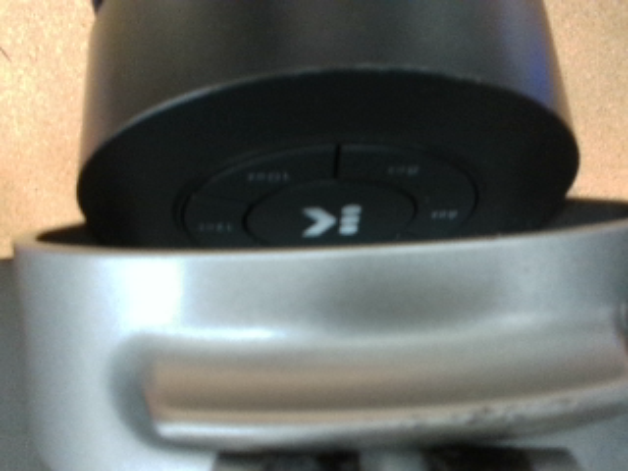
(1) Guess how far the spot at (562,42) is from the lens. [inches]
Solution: Its depth is about 18.6 in.
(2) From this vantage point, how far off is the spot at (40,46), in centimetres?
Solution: Roughly 44.5 cm from the viewpoint.
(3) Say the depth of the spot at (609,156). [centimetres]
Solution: About 54.9 cm from the camera.
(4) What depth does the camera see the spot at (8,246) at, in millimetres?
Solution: Maybe 566 mm.
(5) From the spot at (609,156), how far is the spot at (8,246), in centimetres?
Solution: Straight line: 56.0 cm.
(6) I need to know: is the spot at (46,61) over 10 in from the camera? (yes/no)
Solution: yes
